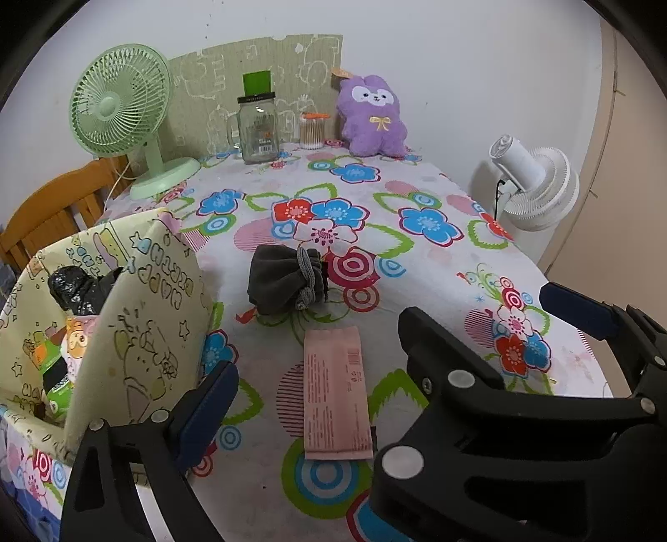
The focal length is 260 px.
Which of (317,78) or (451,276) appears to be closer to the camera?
(451,276)

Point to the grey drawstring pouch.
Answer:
(286,284)

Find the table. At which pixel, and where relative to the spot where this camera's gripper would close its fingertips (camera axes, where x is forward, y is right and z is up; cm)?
[417, 267], offset (10.7, 7.8, 5.8)

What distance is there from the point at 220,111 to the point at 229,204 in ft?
1.113

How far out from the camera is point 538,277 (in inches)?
9.31

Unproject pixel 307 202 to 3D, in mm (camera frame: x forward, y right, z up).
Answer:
(321, -38, 117)

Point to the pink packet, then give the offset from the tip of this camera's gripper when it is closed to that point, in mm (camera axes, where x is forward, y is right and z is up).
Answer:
[337,392], offset (19, 1, -27)

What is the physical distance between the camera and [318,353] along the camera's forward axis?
169mm

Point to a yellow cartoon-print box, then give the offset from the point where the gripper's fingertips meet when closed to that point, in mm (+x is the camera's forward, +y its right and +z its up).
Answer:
(138, 334), offset (-38, -93, 15)

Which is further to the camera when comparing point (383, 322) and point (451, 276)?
point (451, 276)

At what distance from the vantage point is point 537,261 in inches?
40.56

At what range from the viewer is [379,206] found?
317mm

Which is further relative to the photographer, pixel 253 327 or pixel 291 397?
pixel 253 327

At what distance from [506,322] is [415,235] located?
0.136 meters

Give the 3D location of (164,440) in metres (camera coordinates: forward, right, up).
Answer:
(0.056, -0.053, -0.046)

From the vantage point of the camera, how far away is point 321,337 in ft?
0.592

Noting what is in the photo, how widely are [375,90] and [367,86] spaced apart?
26 millimetres

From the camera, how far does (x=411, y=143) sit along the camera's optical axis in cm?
58.9

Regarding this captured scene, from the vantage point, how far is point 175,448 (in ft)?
0.191

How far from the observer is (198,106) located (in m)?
0.413

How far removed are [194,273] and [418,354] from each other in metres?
0.156
